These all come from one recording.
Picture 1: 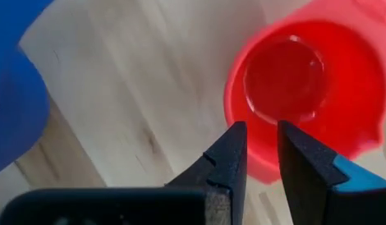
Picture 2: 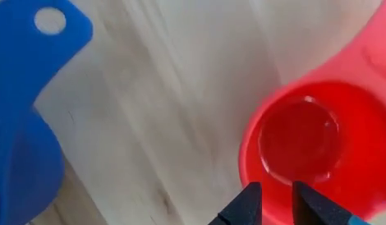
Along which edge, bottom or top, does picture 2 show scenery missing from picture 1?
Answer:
Top.
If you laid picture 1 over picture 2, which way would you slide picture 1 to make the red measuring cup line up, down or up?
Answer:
Down.
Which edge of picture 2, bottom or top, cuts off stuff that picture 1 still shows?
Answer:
Bottom.
